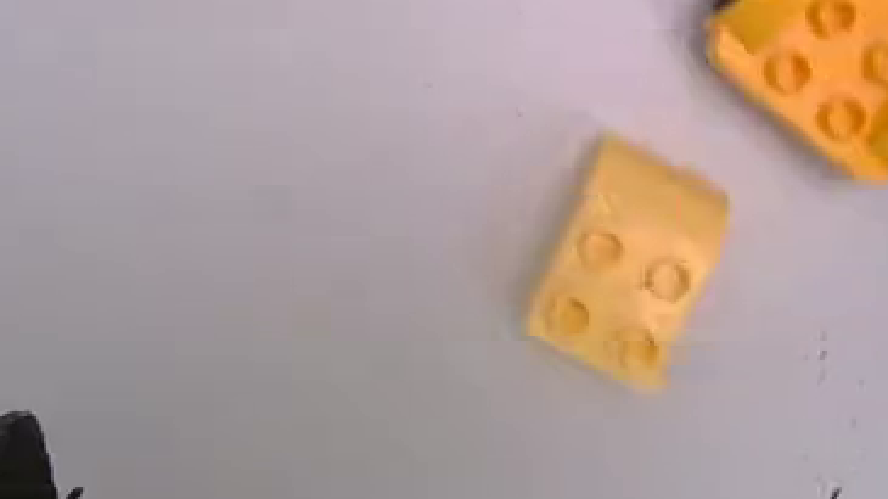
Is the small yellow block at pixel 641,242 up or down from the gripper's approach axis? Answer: Down.
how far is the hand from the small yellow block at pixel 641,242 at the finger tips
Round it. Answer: Approximately 11 centimetres.
